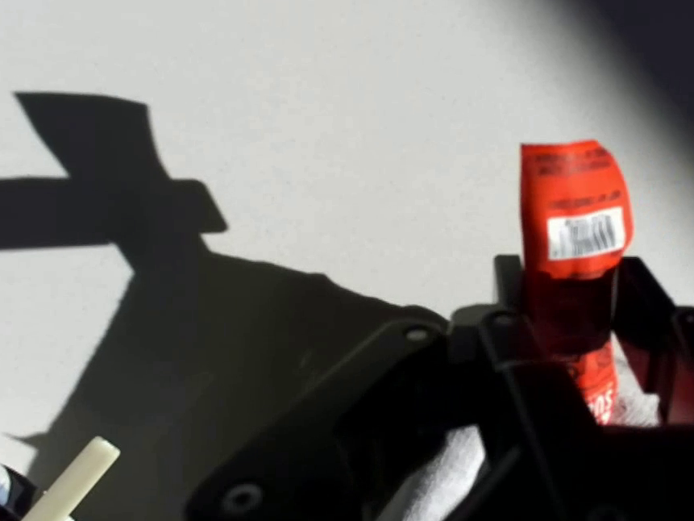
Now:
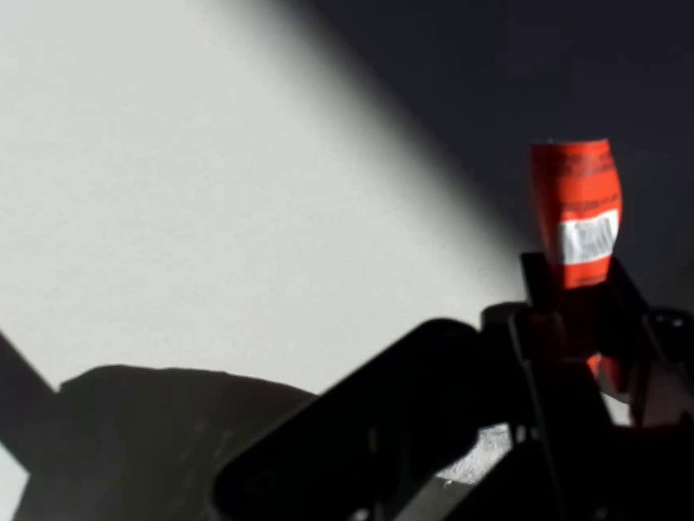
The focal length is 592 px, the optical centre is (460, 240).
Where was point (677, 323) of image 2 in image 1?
on the gripper
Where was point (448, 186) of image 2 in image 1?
[614, 72]
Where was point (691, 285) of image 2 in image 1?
out of view
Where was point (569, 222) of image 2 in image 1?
moved
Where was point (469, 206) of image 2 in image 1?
[639, 99]
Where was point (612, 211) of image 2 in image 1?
moved
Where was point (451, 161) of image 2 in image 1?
[621, 40]
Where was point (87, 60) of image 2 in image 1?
out of view
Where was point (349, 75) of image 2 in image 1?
out of view
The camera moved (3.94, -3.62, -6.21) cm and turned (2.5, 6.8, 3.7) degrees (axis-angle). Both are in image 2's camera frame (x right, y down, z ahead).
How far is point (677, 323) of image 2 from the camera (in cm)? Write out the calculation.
In image 1: it moves with the camera, so can't triangulate
Estimated depth ~ 12.7 cm
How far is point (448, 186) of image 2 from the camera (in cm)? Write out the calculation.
In image 1: (614, 72)
Lens distortion: small
With the camera's turn undone = (614, 72) rotated by (-2.5, -6.8, -3.7) degrees = (530, 96)
Disparity in y = 96 - 186 = -90 px
Pixels from centre = 96 - 240 = -144 px
Depth = (focal length * move down - pixels from centre * move ahead) / disparity = (592 * (-3.62) - (-144) * (-6.21)) / (-90) = (-2143.04 - 894.24) / (-90) = -3037.28 / (-90) = 33.7 cm
